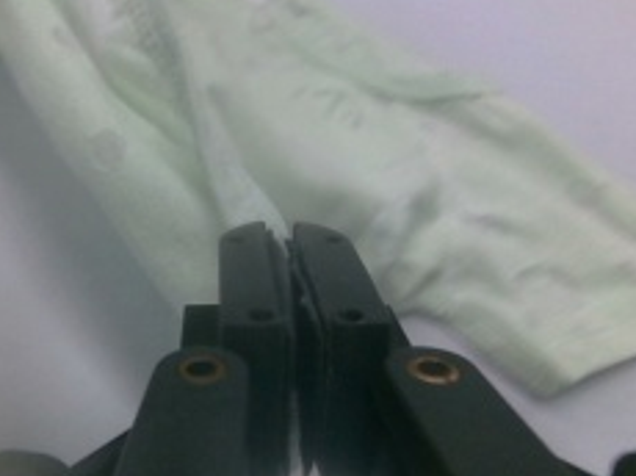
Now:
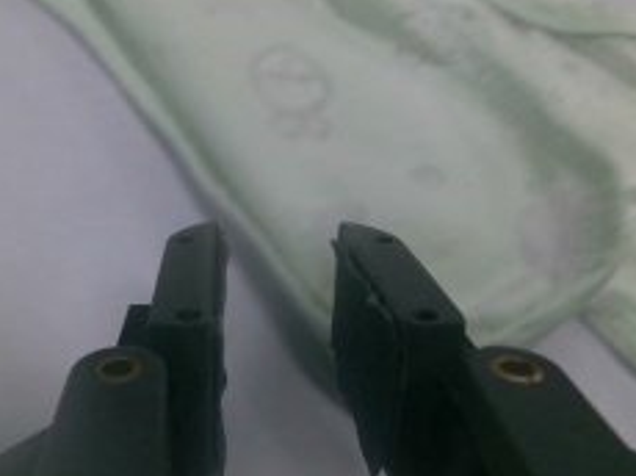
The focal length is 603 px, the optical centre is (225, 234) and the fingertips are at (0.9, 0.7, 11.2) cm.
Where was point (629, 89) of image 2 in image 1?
[476, 140]
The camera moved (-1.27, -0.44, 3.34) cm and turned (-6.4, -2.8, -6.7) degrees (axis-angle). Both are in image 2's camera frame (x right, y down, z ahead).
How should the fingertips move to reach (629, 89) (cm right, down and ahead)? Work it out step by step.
Match in image 1: (476, 140)
Lens distortion: small
Without the rotation = (476, 140) rotated by (6.4, 2.8, 6.7) degrees = (531, 100)
Disparity in x = 531 - 629 = -98 px
Pixels from centre = 531 - 225 = 306 px
Depth = (focal length * move right - pixels from centre * move ahead) / disparity = (603 * (-1.27) - 306 * 3.34) / (-98) = (-765.81 - 1022.04) / (-98) = -1787.85 / (-98) = 18.2 cm
Right of the camera = (x - centre x) * depth / focal length = (629 - 225) * 18.2 / 603 = 12.2 cm
Down from the camera = (y - centre y) * depth / focal length = (89 - 234) * 18.2 / 603 = -4.4 cm
Offset = (right, down, depth) - fingertips = (12.2, -4.4, 18.2) - (0.9, 0.7, 11.2) = (11.3, -5.1, 7.0) cm
Would the fingertips close on that exact spot? no
